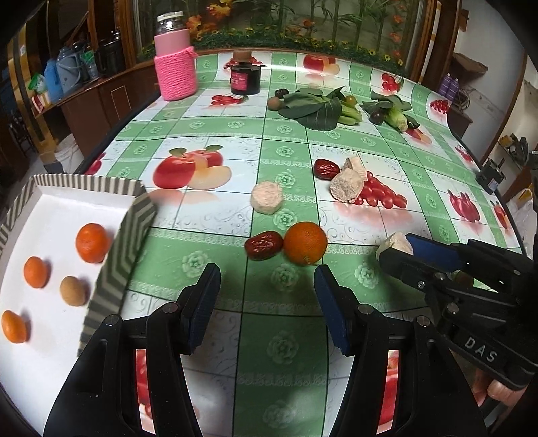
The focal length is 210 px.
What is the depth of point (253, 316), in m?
0.13
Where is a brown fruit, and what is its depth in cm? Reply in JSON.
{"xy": [262, 246], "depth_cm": 14.6}
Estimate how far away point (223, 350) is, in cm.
11.2
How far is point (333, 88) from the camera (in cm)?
40.2
